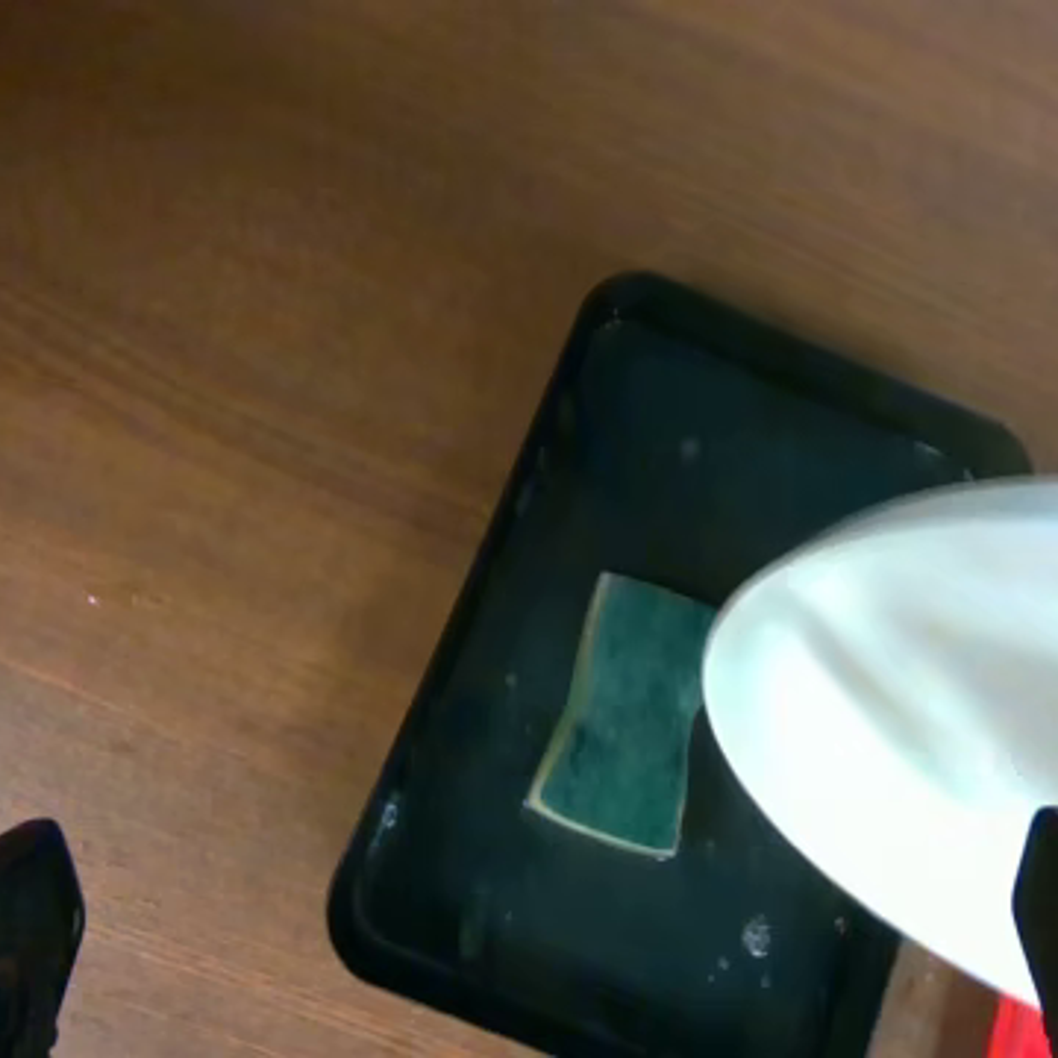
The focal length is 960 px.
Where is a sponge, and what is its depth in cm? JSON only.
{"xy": [606, 792], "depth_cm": 35.9}
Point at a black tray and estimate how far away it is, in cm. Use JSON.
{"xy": [718, 439], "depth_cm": 39.5}
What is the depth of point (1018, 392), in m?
0.42
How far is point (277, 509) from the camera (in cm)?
37.3
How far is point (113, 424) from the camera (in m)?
0.37
